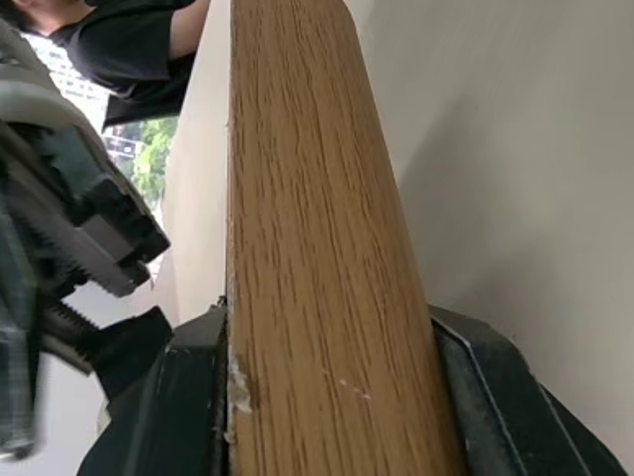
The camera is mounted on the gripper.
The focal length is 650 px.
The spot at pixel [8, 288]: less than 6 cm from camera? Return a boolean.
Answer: False
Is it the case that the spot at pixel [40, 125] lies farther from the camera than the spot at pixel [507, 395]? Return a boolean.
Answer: True
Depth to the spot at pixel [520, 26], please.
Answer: Roughly 13.3 cm.
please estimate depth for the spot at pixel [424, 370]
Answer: Roughly 7.9 cm.
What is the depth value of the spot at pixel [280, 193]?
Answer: Roughly 10.5 cm.
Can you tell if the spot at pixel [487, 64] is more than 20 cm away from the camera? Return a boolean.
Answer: False
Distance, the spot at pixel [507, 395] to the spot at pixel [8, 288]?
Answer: Roughly 8.4 cm.
